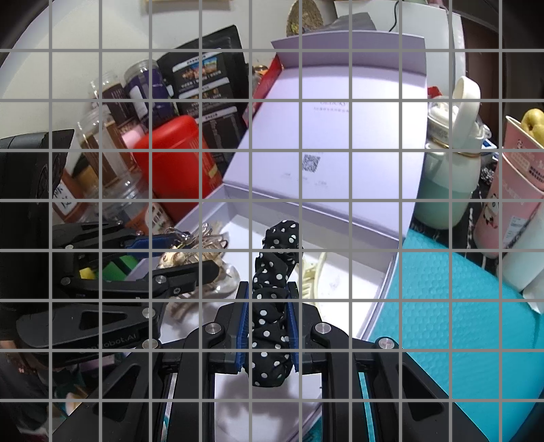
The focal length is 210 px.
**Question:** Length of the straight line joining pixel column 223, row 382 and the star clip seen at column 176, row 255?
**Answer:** 12.7 cm

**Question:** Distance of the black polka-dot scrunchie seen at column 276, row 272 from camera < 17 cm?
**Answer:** yep

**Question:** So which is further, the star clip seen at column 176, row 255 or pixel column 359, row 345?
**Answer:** the star clip seen at column 176, row 255

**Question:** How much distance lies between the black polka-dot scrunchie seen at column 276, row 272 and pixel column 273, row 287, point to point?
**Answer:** 1.0 cm

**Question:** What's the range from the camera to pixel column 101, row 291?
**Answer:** 8.2 cm

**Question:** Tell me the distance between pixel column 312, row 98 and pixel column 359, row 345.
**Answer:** 26.2 cm

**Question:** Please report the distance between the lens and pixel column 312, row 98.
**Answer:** 22.1 cm

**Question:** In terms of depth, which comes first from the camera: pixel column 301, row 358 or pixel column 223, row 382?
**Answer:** pixel column 301, row 358

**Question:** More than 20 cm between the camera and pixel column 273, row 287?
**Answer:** nope

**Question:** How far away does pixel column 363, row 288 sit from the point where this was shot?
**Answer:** 18.7 cm

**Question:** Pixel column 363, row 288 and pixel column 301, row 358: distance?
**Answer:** 14.9 cm

